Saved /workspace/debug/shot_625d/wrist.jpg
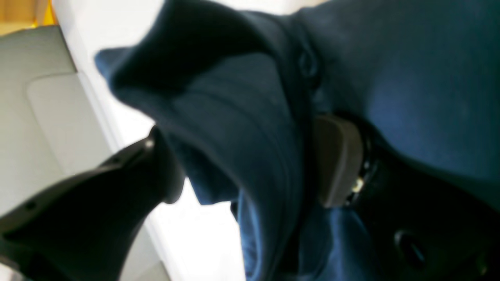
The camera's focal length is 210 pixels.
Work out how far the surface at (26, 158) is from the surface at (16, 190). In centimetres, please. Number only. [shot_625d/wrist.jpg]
6.0

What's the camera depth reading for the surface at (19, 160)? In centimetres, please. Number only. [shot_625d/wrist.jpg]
39.6

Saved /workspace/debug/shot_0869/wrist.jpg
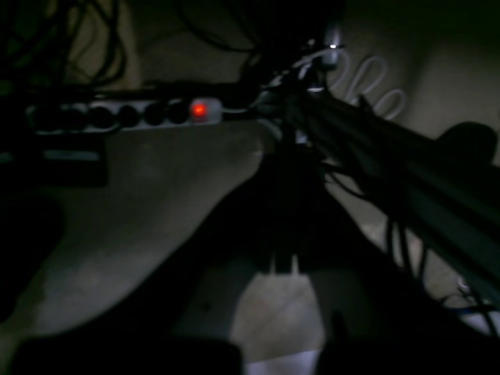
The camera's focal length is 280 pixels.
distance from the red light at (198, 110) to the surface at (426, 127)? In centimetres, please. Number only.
57.2

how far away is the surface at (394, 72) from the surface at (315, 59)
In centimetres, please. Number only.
22.6

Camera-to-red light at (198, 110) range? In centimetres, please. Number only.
53.3

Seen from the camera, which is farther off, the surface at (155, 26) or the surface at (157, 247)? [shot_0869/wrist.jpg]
surface at (157, 247)

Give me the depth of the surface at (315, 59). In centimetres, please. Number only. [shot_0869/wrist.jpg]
52.8

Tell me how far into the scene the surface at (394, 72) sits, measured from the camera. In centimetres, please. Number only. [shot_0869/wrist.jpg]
61.9

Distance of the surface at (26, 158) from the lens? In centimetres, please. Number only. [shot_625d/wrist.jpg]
40.3

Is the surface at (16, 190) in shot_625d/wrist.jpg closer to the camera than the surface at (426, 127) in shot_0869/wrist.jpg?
yep

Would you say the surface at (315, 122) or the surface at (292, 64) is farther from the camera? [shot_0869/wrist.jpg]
surface at (292, 64)

